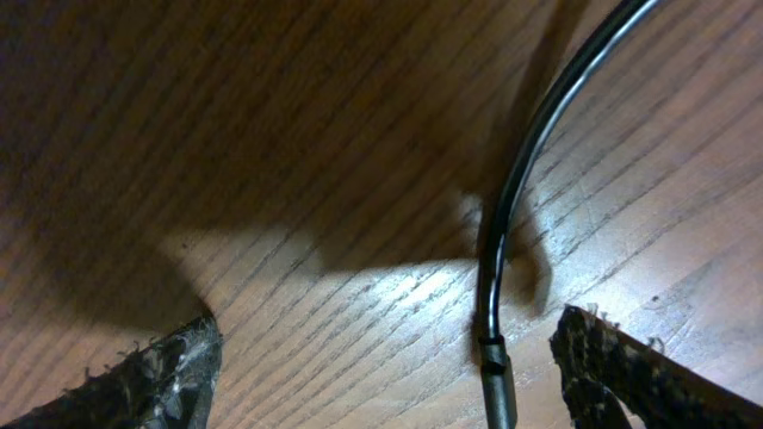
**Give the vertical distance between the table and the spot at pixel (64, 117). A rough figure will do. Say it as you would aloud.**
zero centimetres

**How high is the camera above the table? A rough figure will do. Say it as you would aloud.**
eight centimetres

